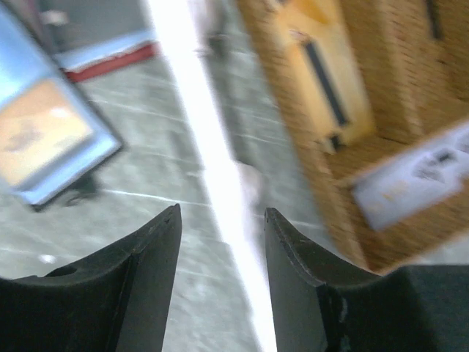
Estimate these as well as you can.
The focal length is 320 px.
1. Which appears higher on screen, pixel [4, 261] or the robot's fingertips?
the robot's fingertips
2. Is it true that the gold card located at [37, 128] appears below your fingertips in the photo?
no
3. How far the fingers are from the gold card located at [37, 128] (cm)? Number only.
19.9
